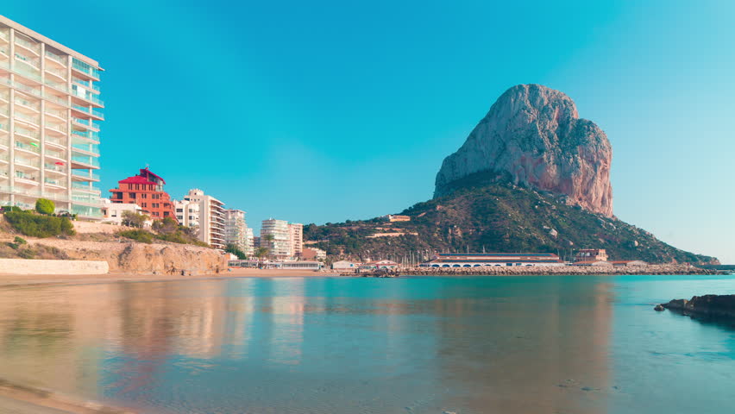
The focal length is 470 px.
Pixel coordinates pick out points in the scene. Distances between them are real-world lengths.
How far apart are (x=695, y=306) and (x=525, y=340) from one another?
17798 mm

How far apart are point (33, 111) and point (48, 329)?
65.0 meters

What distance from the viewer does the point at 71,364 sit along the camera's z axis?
42.9ft

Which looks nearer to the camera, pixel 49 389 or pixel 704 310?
pixel 49 389

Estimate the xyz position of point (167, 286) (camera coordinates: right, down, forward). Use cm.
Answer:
(-2217, 886, 5225)

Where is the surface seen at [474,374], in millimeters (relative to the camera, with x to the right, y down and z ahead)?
(3020, 4718, 13234)

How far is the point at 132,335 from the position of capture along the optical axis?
715 inches

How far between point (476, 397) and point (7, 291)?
124ft

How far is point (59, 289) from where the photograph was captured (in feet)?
132

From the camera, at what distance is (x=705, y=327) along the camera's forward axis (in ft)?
79.3

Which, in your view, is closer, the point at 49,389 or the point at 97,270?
the point at 49,389

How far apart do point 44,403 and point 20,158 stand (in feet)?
237

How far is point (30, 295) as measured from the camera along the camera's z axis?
33469 millimetres

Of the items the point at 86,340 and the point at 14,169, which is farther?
the point at 14,169

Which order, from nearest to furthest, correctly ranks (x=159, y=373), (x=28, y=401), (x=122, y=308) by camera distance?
(x=28, y=401)
(x=159, y=373)
(x=122, y=308)

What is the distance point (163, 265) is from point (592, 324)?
65.3 m

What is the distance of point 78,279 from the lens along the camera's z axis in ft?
165

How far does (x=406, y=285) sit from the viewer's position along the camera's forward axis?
2889 inches

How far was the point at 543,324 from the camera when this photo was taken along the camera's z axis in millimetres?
24641

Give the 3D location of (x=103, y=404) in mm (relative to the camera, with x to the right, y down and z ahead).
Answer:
(-5403, 4059, 9648)

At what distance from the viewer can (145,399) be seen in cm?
1009

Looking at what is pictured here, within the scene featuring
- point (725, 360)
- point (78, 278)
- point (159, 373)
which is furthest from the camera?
point (78, 278)

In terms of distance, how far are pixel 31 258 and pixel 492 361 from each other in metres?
56.0
